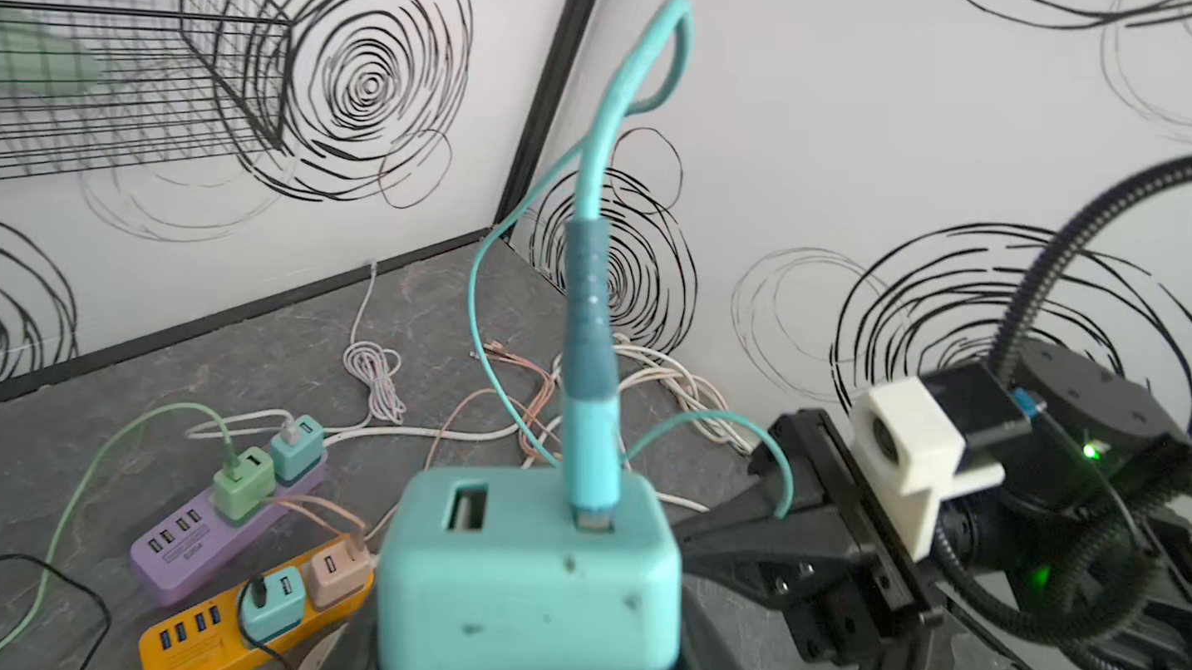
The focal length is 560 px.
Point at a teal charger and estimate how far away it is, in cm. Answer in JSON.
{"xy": [528, 641], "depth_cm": 7.1}
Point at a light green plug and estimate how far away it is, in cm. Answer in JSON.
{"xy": [245, 481], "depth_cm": 43.7}
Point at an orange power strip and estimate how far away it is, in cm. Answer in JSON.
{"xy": [206, 658], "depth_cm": 39.0}
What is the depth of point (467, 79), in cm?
75.1
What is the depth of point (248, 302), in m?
0.693
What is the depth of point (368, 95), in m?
0.655
